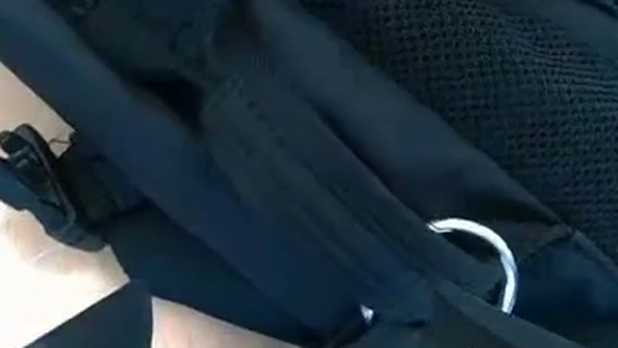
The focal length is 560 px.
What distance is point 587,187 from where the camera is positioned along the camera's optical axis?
6.44 inches

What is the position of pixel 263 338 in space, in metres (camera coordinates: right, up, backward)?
(-0.015, -0.054, -0.181)

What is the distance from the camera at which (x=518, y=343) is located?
0.081 meters

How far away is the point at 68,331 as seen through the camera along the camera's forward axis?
0.075 m

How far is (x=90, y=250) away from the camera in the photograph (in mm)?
157

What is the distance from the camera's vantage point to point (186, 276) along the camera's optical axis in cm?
16.2

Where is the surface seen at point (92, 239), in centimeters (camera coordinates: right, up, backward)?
(-6.2, -1.9, -15.3)

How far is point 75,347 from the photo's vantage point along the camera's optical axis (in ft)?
0.231

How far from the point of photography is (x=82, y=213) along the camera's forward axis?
0.493 ft

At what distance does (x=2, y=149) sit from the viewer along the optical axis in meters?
0.148

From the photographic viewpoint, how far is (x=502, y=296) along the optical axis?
0.501ft

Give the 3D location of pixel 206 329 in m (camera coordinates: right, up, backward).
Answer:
(-0.033, -0.049, -0.173)
